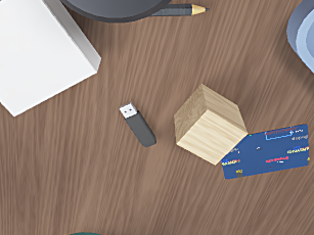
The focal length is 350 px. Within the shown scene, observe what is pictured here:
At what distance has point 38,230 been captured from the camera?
1.393 ft

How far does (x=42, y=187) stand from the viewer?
0.38 metres

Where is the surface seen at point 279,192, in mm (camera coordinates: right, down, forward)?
(133, 80, 387)

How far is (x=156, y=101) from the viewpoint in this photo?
31.9cm

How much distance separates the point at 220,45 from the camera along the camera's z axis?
0.942 feet

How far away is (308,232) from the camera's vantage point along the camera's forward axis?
0.43 m

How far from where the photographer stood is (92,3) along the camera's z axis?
0.515 feet

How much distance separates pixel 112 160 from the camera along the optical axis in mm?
360

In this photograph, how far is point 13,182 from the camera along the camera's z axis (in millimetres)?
378

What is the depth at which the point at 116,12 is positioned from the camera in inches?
6.28

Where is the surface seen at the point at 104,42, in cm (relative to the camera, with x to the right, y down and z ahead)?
(-4.4, -6.3, 28.5)
